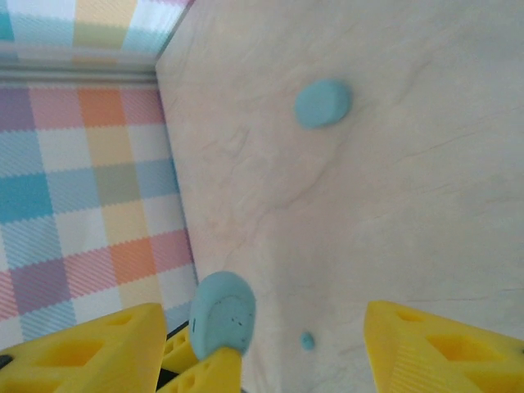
Check whether the width of the round teal case at (223, 304) is under 3 in. Write 1 for yes and 0 for no.
Answer: 1
